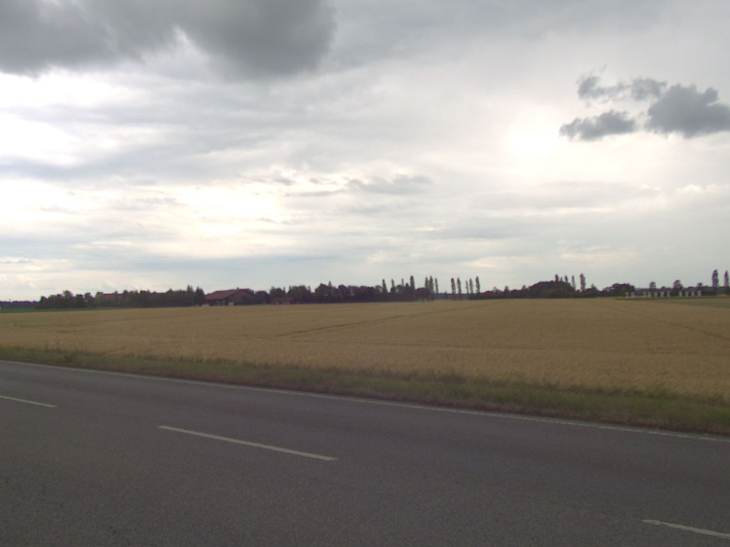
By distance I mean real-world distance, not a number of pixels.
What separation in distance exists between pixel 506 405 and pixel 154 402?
576 centimetres

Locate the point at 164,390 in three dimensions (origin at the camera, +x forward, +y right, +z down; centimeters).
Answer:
(1268, -393, 223)

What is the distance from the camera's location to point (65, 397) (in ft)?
38.5

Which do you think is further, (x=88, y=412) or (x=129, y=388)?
(x=129, y=388)

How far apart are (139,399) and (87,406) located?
1.13 meters

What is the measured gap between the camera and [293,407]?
1046 centimetres

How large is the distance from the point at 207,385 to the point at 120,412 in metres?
4.10

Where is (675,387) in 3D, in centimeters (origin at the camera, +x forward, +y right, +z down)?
(1235, 553, 200)

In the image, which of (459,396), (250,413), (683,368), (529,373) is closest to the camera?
(250,413)

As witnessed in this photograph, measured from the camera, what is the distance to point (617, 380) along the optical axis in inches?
528

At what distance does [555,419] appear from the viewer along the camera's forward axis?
9.40 meters

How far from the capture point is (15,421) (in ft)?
29.6

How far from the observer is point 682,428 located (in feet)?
28.1

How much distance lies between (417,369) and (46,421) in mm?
8878

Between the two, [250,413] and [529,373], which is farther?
[529,373]

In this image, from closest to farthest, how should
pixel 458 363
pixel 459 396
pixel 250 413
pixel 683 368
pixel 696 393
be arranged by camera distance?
pixel 250 413, pixel 459 396, pixel 696 393, pixel 683 368, pixel 458 363

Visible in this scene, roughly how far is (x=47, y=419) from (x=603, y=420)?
7.77 meters

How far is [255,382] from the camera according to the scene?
13.6m

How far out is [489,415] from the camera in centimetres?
967

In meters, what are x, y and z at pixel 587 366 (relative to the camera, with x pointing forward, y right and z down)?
(16.40, 5.31, 2.18)

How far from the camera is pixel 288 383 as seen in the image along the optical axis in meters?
13.2

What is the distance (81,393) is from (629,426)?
376 inches

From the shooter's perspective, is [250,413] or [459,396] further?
[459,396]
